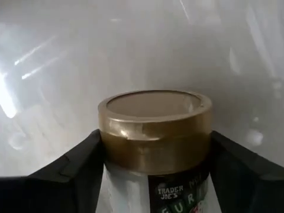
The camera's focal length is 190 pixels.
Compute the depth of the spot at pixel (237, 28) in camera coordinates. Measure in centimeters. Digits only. 11
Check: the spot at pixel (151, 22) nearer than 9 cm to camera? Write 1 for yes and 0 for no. 0
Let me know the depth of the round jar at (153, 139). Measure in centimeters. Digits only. 8
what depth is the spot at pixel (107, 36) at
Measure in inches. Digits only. 5
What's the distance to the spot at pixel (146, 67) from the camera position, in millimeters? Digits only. 135
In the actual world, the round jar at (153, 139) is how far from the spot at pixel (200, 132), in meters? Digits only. 0.02
